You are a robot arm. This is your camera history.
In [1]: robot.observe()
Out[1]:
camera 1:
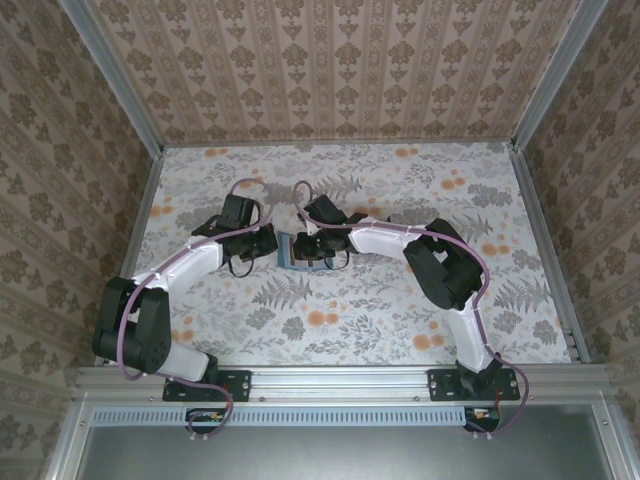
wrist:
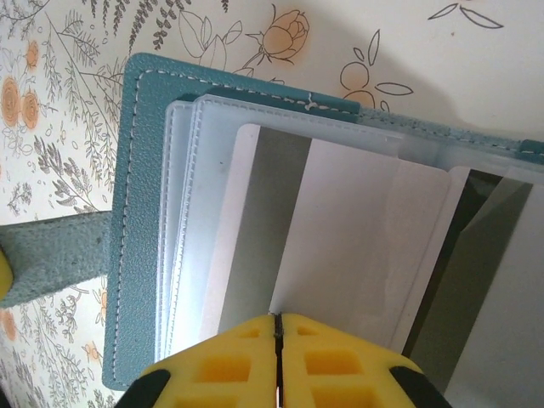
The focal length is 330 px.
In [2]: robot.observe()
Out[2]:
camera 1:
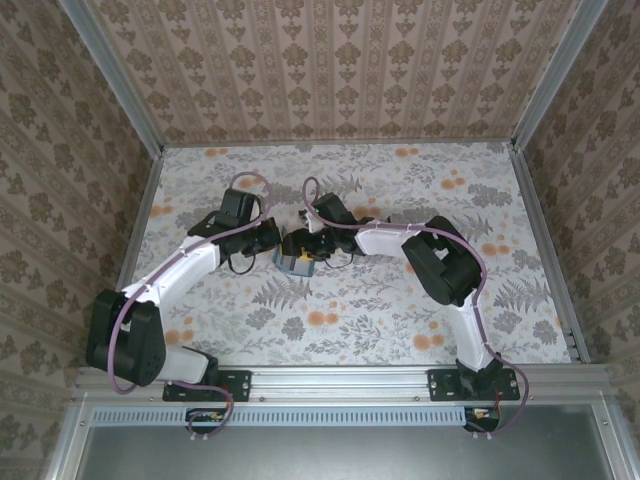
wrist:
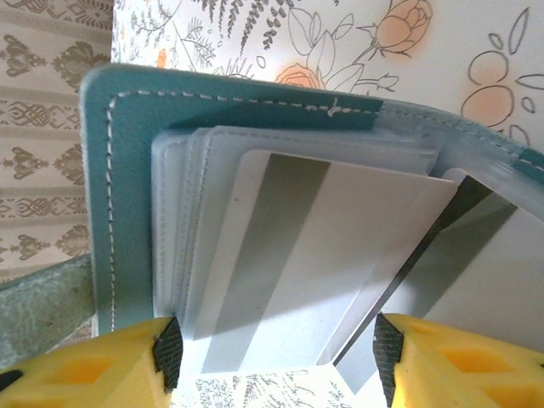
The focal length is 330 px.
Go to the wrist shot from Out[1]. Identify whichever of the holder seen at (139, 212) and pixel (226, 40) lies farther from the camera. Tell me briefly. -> pixel (226, 40)
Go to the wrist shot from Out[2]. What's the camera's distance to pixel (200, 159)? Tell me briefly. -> About 6.1 cm from the camera.
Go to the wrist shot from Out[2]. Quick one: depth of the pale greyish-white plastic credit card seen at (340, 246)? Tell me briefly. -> Somewhere near 8.4 cm.
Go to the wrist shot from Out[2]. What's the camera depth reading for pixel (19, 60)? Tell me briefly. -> Looks like 40.8 cm.
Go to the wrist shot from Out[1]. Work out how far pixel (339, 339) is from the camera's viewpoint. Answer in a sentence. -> Pixel (339, 339) sits about 7.3 cm away.
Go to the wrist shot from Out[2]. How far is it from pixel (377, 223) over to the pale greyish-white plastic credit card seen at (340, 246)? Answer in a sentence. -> It comes to 1.1 cm.
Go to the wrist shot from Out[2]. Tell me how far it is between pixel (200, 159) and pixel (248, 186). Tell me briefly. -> Somewhere around 1.1 cm.
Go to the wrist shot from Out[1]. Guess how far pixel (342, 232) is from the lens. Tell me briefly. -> About 8.1 cm.
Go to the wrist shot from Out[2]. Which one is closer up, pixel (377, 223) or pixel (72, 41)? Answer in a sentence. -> The nearer one is pixel (377, 223).
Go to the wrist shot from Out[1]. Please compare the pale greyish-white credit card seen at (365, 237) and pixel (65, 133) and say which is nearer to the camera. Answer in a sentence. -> The pale greyish-white credit card seen at (365, 237) is closer to the camera.
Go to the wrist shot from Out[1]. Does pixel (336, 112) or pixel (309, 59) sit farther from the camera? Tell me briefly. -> Pixel (309, 59), I'd say.
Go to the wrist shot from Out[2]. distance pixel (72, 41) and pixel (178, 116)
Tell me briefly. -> Just about 48.3 cm.
